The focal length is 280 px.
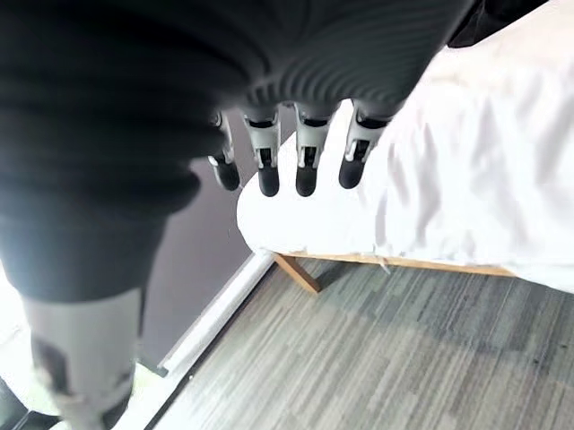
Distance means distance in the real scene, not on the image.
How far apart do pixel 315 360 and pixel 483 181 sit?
901 mm

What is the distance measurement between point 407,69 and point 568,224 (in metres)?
0.30

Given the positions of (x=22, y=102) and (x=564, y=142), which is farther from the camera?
(x=564, y=142)

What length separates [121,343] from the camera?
6.1 cm

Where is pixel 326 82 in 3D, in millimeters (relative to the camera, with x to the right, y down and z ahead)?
(13, -37, 72)

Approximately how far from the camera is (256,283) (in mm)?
1910

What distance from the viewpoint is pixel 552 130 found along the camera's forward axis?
0.750 feet

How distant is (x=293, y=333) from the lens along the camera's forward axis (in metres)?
1.23

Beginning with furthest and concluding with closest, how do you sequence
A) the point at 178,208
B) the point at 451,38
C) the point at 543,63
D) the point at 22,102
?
the point at 451,38
the point at 543,63
the point at 178,208
the point at 22,102

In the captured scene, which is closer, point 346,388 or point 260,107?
point 260,107

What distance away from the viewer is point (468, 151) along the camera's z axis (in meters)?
0.29

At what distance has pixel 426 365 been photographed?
0.74 m

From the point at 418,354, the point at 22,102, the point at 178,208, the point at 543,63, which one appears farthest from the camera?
the point at 418,354

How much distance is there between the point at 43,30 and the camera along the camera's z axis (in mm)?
37

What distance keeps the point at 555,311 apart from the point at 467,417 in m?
0.30

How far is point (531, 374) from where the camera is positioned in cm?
56.8

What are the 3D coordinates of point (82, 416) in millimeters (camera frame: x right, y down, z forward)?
(-42, 41, 62)

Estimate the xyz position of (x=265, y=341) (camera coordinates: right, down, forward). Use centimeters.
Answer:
(-3.9, 53.6, 134.8)

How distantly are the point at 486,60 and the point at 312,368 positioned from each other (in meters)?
0.99

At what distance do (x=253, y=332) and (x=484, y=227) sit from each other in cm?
132.3

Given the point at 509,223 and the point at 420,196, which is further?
the point at 420,196

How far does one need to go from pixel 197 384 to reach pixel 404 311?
118.8 cm

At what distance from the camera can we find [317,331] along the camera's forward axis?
1123 mm
